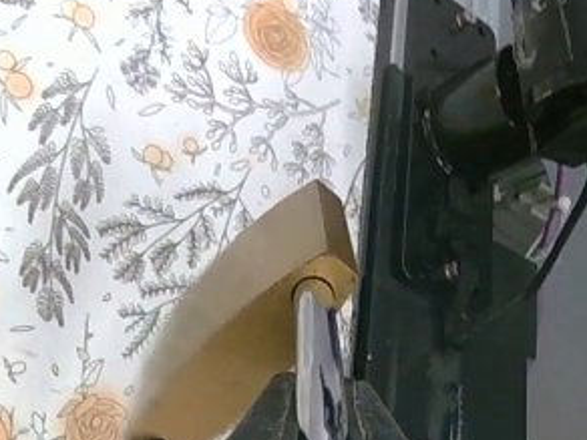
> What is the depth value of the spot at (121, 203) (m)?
0.331
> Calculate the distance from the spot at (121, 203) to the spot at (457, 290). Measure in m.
0.189
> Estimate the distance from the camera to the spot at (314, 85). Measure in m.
0.419
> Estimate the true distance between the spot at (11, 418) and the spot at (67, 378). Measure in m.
0.025
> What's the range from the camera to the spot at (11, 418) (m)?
0.277
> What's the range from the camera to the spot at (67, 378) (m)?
0.293
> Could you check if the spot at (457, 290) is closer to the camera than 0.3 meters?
no
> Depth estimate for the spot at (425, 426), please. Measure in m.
0.391
